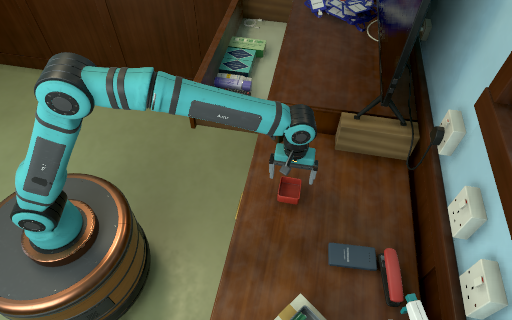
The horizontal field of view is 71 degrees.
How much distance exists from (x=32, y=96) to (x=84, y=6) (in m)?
0.777

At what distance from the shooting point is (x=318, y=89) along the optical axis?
4.317 ft

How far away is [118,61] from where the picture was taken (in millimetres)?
2479

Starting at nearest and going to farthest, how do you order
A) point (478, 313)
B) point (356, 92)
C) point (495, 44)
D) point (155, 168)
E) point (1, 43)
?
point (478, 313), point (495, 44), point (356, 92), point (155, 168), point (1, 43)

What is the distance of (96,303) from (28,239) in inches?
13.36

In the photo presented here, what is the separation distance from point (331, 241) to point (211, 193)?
105.5 centimetres

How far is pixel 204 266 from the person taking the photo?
1.734m

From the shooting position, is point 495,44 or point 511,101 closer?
point 511,101

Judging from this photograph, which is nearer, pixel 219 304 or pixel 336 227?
pixel 219 304

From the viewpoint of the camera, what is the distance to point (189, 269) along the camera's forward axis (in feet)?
5.656

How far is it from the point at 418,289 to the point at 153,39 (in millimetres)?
2058

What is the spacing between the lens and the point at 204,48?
2268mm

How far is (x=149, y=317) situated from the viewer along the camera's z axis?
158.4cm

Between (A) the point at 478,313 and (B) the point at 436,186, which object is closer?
(A) the point at 478,313

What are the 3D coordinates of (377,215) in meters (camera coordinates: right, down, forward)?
(0.382, 0.175, 1.119)

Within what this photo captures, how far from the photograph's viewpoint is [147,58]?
7.941 feet

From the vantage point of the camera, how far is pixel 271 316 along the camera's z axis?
927mm

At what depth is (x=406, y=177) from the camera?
1.214 meters

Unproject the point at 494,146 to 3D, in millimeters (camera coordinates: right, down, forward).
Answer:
(499, -28, 744)

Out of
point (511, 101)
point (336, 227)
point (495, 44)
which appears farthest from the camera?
point (336, 227)

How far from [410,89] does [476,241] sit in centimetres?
64.4

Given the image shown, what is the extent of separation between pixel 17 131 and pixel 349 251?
7.373ft

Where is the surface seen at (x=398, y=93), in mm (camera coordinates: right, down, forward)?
(523, -244, 1306)
